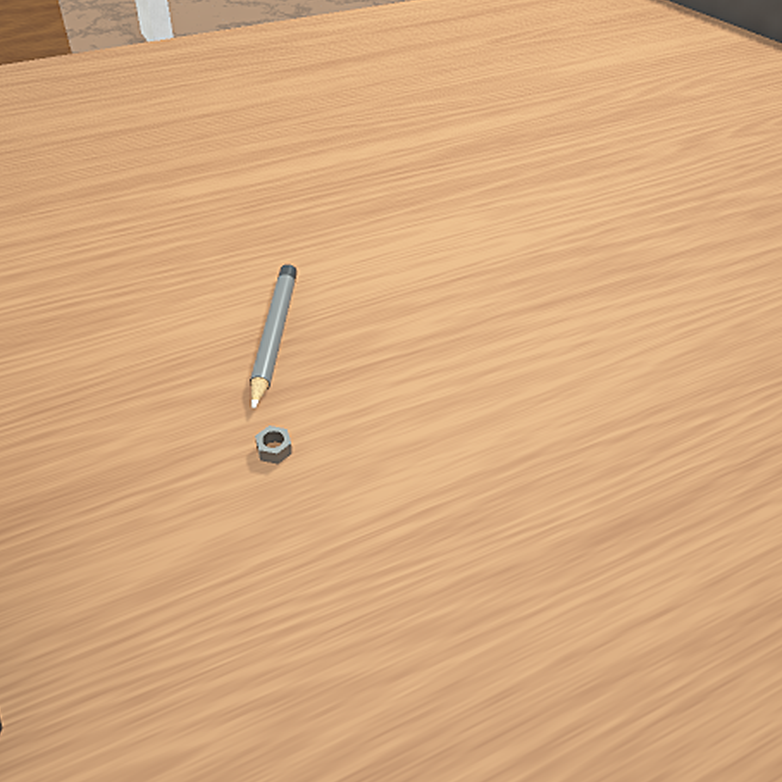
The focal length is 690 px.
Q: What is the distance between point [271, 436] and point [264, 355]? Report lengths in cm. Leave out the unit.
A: 5.3
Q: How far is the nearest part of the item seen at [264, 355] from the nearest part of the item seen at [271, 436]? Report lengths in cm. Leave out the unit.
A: 1.7
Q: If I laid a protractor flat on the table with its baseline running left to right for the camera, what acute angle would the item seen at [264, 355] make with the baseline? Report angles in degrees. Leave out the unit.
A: 87
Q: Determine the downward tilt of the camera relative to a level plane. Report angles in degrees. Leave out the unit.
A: 46
